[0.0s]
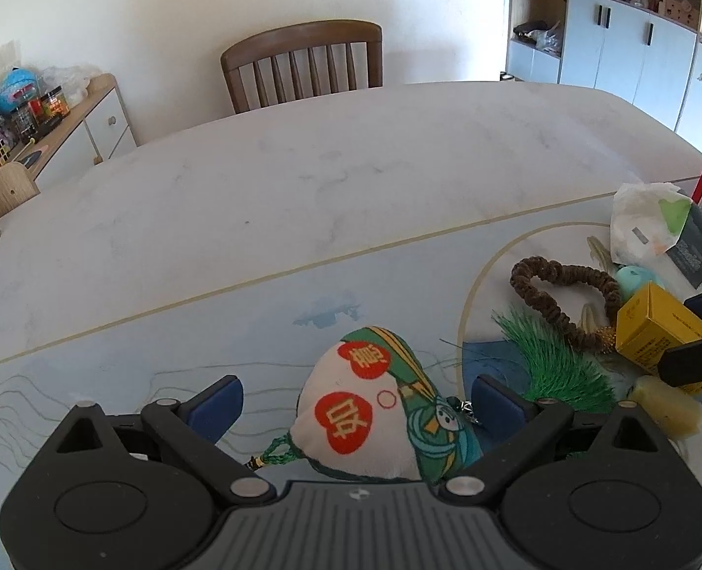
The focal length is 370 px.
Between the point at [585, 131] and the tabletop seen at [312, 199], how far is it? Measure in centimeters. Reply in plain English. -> Just about 33.8cm.
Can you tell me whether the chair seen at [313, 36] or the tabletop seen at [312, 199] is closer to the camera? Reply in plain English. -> Should be the tabletop.
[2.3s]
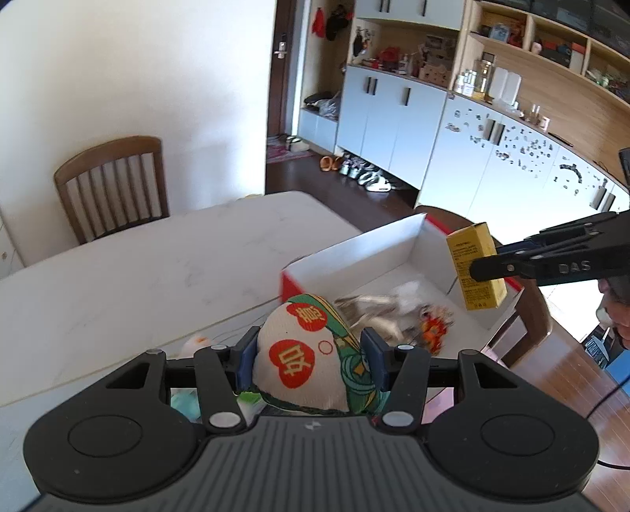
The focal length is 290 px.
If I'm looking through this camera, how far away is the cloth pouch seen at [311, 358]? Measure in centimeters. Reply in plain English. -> Depth: 11.4cm.
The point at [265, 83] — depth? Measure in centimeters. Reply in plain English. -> The camera is 113.6cm from the point at [265, 83].
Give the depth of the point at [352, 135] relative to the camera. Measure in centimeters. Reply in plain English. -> Roughly 242.2cm from the viewpoint.
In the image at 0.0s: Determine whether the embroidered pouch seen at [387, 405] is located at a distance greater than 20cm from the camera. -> Nope
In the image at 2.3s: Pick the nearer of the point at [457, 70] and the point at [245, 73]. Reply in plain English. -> The point at [245, 73] is closer.
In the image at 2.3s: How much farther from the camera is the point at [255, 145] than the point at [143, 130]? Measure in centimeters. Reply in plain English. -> I'd say 38.1cm.
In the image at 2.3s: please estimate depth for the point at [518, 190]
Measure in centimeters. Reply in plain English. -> Roughly 142.7cm.
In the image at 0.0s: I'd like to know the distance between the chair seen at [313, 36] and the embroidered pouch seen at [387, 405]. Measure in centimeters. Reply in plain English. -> It comes to 100.9cm.
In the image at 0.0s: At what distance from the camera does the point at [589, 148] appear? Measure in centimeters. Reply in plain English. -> Estimated at 31.4cm.
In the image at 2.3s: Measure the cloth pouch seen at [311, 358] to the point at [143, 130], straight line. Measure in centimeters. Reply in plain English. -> Approximately 119.2cm.
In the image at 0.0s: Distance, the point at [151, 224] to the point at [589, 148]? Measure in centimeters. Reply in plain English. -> Around 43.7cm, point to point.
